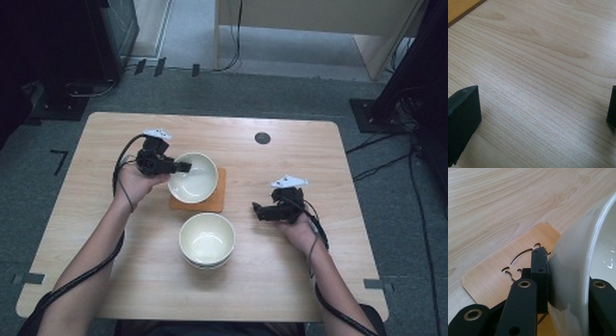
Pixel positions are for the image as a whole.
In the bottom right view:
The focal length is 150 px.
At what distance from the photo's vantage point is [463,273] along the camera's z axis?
0.161m

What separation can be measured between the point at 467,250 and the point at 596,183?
0.999 ft

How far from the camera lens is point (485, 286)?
15.7cm

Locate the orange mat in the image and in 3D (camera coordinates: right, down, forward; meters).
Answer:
[495,280], at (-0.038, 0.030, 0.163)

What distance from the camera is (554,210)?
0.246 meters

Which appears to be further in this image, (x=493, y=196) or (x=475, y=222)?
(x=493, y=196)

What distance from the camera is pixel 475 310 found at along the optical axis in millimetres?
62

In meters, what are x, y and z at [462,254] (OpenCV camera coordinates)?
(-0.076, 0.003, 0.170)

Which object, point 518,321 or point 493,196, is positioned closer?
point 518,321

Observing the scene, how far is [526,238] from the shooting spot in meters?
0.200

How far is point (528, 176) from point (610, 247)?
19.1 centimetres

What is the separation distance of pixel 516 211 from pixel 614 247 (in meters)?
0.140

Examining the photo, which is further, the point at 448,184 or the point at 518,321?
the point at 448,184

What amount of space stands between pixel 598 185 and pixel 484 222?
0.885 ft

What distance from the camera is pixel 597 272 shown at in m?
0.167

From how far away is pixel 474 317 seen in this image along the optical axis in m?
0.059

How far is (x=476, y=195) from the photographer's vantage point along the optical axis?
0.713 ft

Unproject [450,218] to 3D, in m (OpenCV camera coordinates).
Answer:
(-0.099, -0.040, 0.188)
